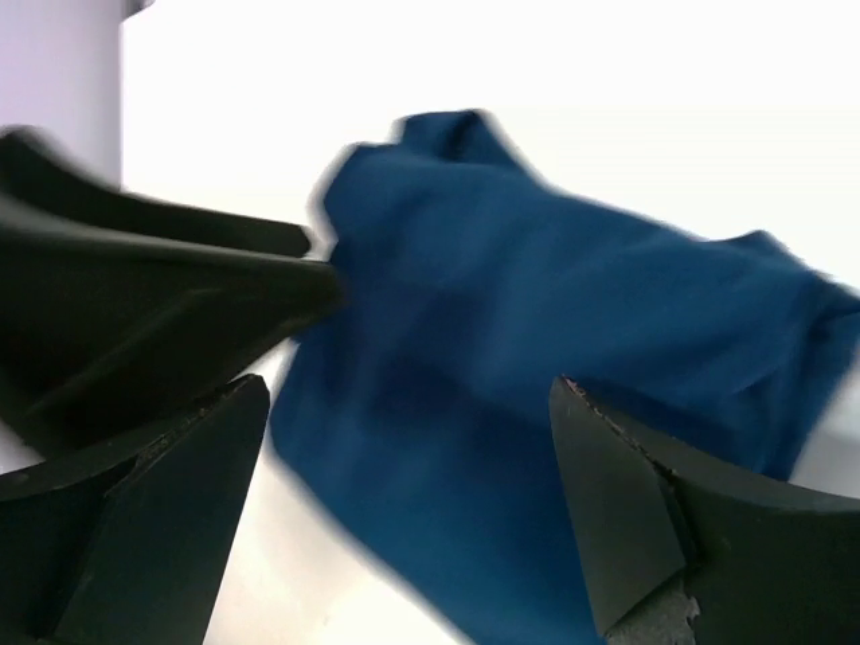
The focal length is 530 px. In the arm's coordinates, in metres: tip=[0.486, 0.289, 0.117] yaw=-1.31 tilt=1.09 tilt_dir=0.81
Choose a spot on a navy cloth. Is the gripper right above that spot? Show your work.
Navy cloth: at (565, 364)
Where the gripper would land: (524, 374)
Gap right in the picture ≈ 0.017 m
Gap up in the picture ≈ 0.005 m
Picture right, in the arm's axes = (cos(yaw), sin(yaw)) = (cos(-1.31), sin(-1.31)) = (0.258, -0.966)
Picture up, in the arm's axes = (-sin(yaw), cos(yaw)) = (0.966, 0.258)
Move = gap right × picture right + gap up × picture up = 0.017 × (0.258, -0.966) + 0.005 × (0.966, 0.258) = (0.009, -0.015) m
Goal = tip + move = (0.486, 0.289) + (0.009, -0.015) = (0.495, 0.274) m
Distance to move = √(0.009² + (-0.015)²) = 0.017 m
Lined up (within 0.02 m)? 0.017 < 0.02, so yes
